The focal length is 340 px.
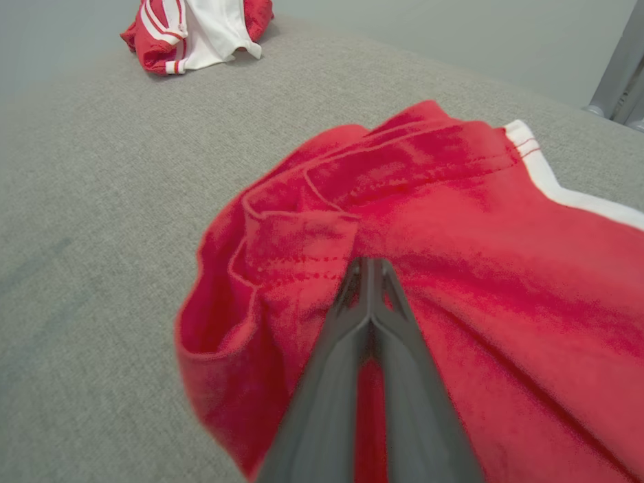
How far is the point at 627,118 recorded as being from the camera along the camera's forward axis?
0.44m

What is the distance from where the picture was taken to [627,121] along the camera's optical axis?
1.454 ft

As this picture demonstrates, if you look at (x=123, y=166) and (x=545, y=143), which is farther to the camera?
(x=123, y=166)

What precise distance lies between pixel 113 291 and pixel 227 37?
0.843 feet

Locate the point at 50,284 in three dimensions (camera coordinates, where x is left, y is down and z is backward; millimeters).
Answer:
(153, 24, -204)

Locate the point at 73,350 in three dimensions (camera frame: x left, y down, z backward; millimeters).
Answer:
(120, 53, -175)

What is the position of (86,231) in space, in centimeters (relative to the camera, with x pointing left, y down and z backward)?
(14.4, -0.6, -22.2)

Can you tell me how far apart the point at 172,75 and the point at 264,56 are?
91mm

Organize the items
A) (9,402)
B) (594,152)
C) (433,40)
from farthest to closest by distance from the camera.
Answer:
(433,40) → (594,152) → (9,402)

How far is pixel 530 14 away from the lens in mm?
456

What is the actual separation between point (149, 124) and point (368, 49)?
0.22m

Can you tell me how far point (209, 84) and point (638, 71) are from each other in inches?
21.38

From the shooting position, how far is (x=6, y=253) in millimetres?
227

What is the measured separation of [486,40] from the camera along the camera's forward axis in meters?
0.53

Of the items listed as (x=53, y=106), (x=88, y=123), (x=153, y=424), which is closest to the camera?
(x=153, y=424)

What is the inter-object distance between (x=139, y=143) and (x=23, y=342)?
154 mm

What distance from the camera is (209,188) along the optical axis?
22.5 cm

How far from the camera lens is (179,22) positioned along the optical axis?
340 millimetres

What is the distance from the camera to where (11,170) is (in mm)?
283

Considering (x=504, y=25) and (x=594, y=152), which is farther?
(x=504, y=25)

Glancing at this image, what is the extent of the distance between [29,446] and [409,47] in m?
0.73

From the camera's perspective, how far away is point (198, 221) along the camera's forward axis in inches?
8.21

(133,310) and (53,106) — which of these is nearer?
(133,310)
